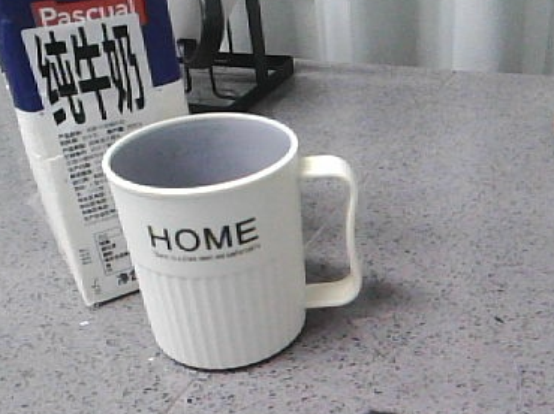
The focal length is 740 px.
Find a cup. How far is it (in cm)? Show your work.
Location: (243, 307)
Edge pixels: (211, 114), (281, 349)
Span in pixels = √((281 − 211)² + (349 − 114)²) = 245 px
Real span ≈ 11.5 cm
Depth = focal length × real span ÷ span in pixels = 740 × 11.5 ÷ 245 = 34.7 cm
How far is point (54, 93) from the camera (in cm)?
33.3
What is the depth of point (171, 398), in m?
0.330
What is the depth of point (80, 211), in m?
0.363
